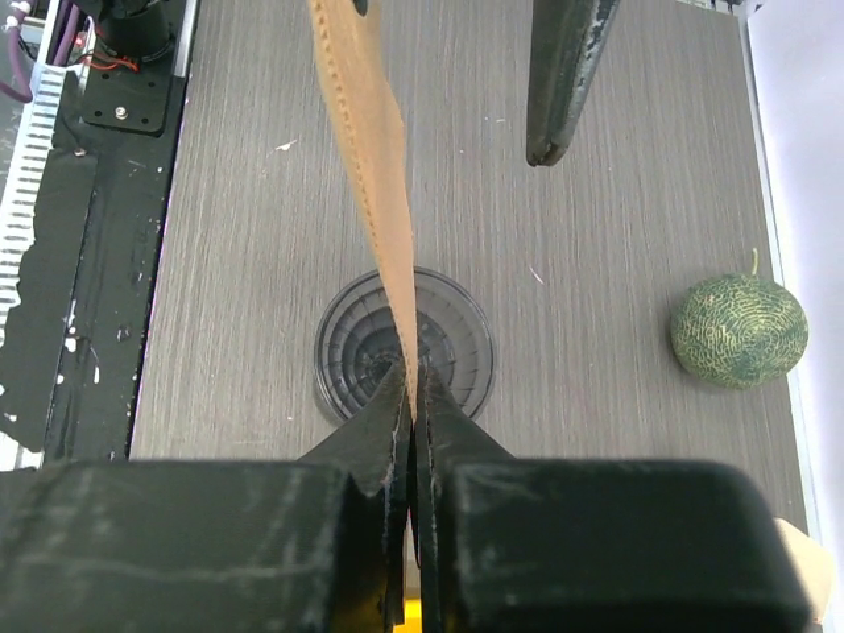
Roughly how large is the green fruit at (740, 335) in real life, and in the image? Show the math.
True span ≈ 11.1 cm
Edge pixels: (707, 279), (768, 380)
Apparent span = √((768 - 707)² + (380 - 279)²) = 118 px
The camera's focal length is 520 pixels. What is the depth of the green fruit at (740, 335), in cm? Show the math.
Distance = focal length · true span / apparent span = 520 · 11.1 / 118 = 48.9 cm
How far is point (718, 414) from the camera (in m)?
0.577
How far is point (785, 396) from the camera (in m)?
0.607
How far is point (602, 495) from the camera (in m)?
0.033
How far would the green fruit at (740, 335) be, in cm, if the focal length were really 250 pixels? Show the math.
Distance = focal length · true span / apparent span = 250 · 11.1 / 118 = 23.5 cm
